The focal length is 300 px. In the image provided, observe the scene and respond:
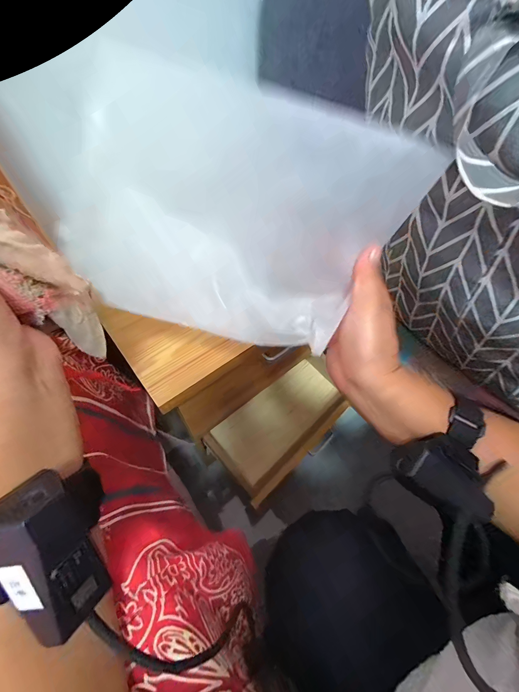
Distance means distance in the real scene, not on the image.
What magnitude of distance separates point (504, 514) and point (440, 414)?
0.320 ft

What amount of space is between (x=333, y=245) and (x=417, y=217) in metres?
0.12

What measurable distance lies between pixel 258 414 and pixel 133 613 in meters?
0.47

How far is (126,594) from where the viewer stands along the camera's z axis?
0.704 feet

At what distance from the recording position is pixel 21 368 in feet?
0.50

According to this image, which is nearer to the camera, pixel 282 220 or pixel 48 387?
pixel 48 387

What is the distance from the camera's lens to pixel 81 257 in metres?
0.25

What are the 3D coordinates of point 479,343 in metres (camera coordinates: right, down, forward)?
(0.246, -0.003, 0.331)

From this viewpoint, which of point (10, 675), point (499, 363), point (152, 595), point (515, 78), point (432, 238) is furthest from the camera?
point (499, 363)

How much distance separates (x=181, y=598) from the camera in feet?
0.76

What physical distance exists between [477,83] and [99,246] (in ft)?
0.91

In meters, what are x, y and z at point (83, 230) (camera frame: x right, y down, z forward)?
(-0.147, -0.096, 0.246)

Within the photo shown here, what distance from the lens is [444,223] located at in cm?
28.3

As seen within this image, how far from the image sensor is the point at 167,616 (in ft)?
0.71

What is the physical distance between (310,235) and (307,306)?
0.06 meters

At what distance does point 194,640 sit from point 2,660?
0.12m

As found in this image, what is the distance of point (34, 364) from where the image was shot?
0.16 m

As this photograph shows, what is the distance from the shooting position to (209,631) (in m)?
0.23

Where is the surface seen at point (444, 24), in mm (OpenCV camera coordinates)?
(119, -208, 191)

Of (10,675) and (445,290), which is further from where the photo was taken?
(445,290)

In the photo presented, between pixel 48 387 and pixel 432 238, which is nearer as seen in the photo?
pixel 48 387

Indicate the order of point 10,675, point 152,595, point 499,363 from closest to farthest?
1. point 10,675
2. point 152,595
3. point 499,363

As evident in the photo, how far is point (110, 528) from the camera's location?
0.23 metres
